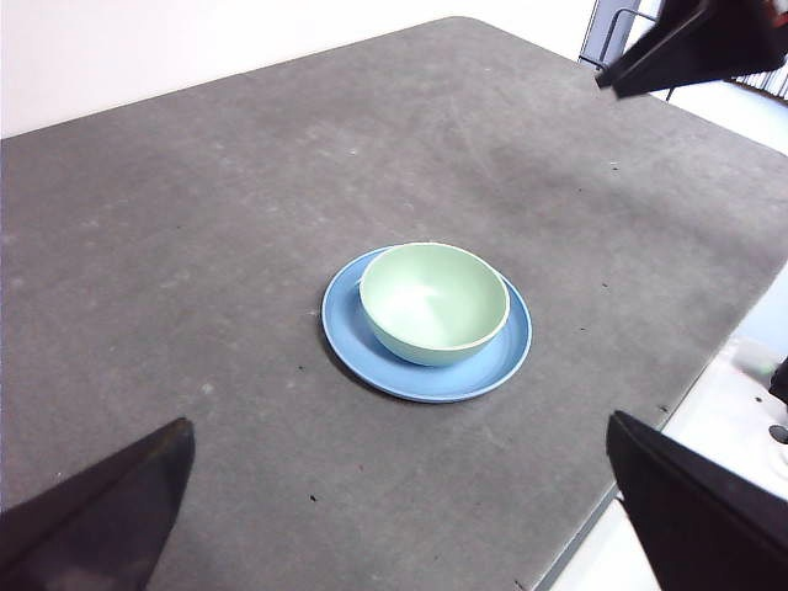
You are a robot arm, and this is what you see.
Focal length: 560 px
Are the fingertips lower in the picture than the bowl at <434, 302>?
Yes.
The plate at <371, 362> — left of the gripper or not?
yes
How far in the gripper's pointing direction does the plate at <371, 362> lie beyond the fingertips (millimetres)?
About 348 millimetres.
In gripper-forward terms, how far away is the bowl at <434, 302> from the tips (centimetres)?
42 centimetres ahead.
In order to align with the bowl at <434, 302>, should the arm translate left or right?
right
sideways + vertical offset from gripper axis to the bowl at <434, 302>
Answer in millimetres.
The alignment correction needed for the bowl at <434, 302> in the gripper frame is 30 millimetres to the right and 132 millimetres down.
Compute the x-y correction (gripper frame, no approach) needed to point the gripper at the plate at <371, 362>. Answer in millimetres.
Shift 30 millimetres to the left and 163 millimetres down.
